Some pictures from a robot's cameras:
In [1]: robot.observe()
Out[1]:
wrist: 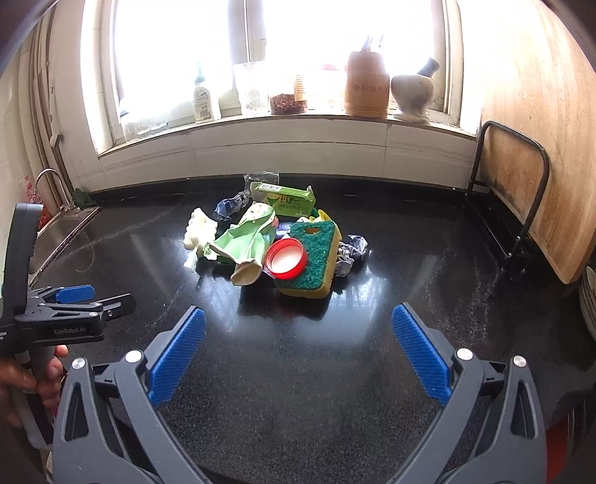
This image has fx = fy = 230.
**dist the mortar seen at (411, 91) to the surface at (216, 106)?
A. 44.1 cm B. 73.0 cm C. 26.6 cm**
A

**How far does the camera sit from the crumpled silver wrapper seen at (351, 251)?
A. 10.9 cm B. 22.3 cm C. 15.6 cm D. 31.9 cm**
D

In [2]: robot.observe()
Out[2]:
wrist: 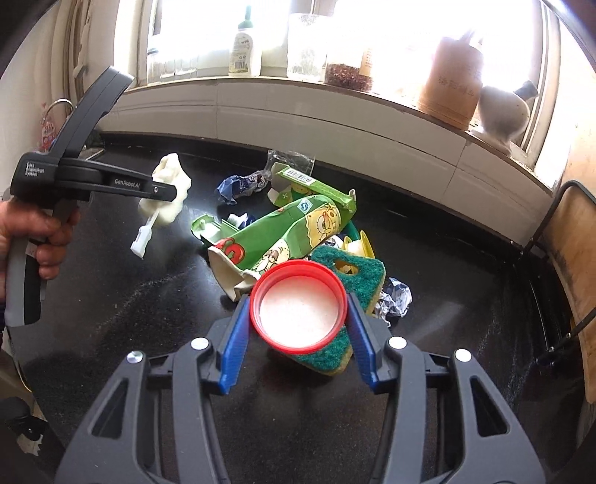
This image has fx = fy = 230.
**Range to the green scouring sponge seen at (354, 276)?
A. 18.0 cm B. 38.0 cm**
A

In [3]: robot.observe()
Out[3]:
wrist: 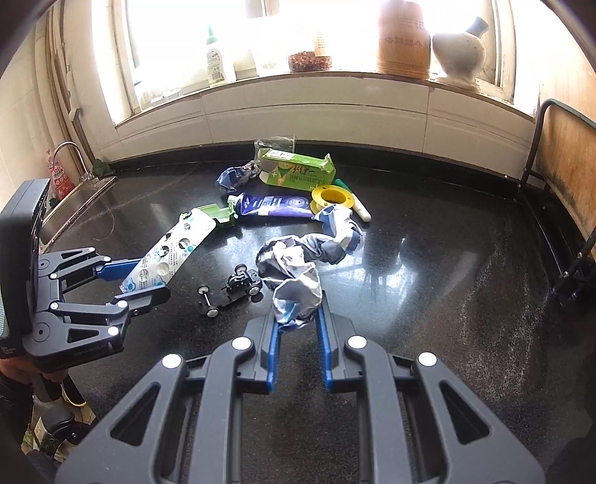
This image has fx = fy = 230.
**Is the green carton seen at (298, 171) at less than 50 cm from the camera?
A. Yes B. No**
A

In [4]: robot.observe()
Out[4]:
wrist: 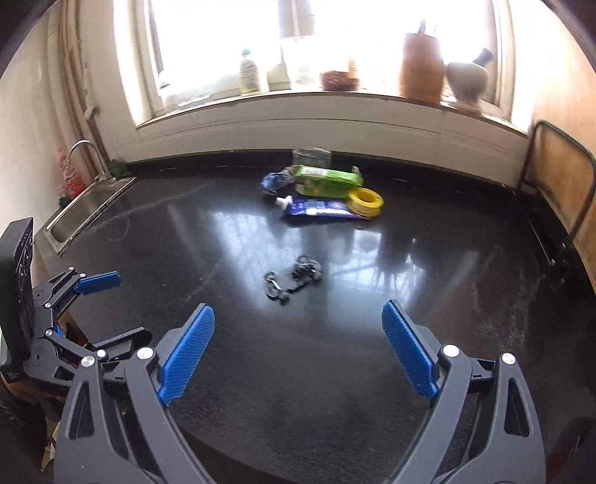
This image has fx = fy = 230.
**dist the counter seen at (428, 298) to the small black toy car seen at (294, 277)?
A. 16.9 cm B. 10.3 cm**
A

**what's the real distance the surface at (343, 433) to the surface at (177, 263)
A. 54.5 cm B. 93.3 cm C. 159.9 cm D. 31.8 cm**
D

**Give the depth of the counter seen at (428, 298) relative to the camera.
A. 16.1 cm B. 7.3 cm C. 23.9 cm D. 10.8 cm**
C

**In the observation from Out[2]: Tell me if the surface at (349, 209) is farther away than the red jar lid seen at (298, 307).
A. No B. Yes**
B

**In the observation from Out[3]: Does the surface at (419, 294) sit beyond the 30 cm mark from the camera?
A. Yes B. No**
B

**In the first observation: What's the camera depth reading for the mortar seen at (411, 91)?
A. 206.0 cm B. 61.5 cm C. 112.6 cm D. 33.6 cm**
D

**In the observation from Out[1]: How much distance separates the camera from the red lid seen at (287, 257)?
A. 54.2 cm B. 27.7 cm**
B

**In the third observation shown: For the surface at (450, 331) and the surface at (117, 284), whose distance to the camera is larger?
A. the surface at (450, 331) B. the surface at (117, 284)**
B

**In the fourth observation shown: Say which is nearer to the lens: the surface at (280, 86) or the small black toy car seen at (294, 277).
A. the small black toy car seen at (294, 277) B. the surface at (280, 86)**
A

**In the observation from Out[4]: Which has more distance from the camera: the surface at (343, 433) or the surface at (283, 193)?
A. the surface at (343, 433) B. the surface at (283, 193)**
B

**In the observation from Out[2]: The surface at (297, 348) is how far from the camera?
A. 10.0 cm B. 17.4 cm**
A

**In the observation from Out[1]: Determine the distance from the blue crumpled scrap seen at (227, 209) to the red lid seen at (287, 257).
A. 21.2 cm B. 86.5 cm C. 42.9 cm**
A

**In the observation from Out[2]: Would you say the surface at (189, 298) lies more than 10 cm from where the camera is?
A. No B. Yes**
B

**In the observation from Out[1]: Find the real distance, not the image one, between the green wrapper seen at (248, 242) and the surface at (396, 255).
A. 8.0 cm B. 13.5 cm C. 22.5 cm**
C

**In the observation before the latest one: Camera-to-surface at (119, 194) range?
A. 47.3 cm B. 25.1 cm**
A

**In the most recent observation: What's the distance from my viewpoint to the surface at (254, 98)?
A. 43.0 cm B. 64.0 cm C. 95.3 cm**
A

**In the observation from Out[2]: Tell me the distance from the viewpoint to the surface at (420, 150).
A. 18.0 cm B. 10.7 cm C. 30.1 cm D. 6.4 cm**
C

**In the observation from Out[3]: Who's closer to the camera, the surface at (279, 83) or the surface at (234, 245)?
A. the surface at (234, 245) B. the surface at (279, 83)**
A

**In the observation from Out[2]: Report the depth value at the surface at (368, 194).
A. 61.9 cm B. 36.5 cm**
B

